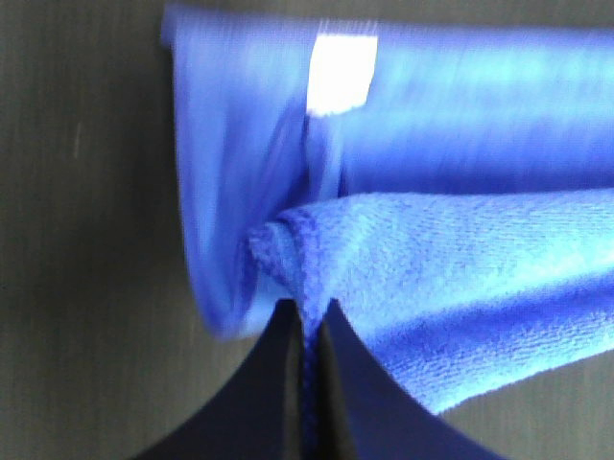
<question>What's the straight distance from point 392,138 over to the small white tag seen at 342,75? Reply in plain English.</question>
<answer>I get 3.4 cm.</answer>
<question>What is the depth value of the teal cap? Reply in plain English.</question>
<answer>I can't tell, because I don't see any teal cap.</answer>
